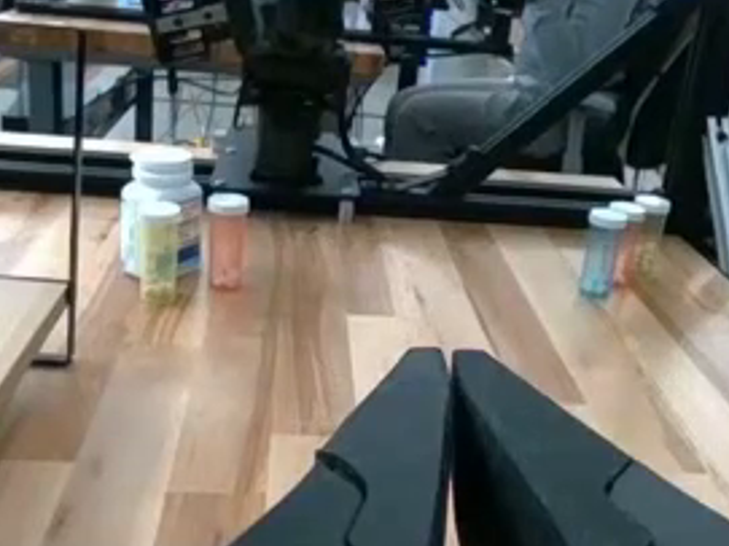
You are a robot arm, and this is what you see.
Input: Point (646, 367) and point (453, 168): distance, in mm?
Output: 292 mm
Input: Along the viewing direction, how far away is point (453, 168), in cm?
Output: 78.0 cm
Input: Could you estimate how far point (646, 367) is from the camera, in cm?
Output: 55.4 cm
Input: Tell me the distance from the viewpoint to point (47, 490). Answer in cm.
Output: 39.2 cm
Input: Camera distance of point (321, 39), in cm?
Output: 65.3 cm
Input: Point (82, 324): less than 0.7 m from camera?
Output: yes
